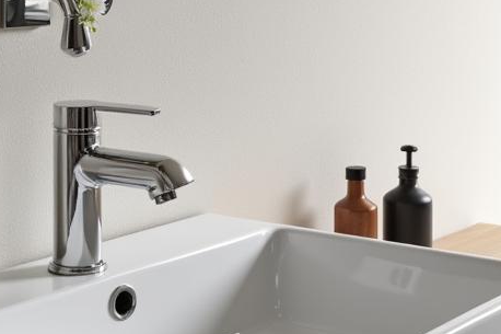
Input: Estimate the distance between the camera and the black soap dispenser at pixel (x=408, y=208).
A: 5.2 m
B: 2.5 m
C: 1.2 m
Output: B: 2.5 m
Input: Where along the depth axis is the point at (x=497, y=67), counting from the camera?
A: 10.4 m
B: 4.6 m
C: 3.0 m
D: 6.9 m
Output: C: 3.0 m
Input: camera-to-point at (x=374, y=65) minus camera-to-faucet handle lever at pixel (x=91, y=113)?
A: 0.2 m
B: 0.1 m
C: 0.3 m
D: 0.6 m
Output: D: 0.6 m
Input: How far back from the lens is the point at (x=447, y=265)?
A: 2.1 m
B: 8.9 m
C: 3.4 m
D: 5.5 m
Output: A: 2.1 m
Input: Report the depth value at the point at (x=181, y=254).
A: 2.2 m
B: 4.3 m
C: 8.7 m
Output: A: 2.2 m
